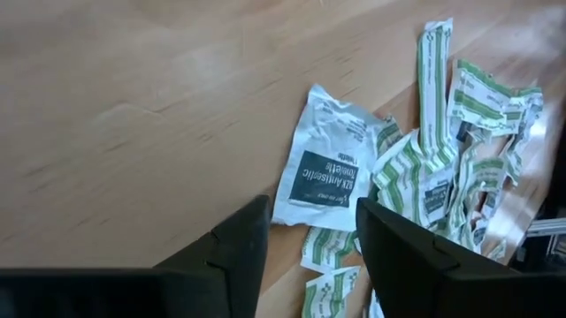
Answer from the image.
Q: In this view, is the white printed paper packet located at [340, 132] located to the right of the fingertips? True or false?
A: true
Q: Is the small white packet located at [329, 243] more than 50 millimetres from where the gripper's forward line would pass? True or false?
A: false
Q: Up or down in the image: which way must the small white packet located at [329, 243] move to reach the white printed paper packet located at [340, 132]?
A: up
